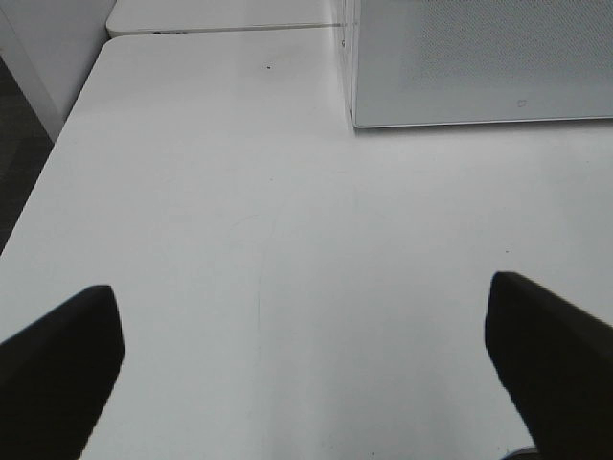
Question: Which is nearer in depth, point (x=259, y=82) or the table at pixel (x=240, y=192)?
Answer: The table at pixel (x=240, y=192), it seems.

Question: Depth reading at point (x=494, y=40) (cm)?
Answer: It's 45.4 cm away.

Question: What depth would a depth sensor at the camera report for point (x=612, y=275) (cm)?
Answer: I'd estimate 41.3 cm.

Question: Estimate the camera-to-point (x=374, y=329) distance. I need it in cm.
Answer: 39.0 cm.

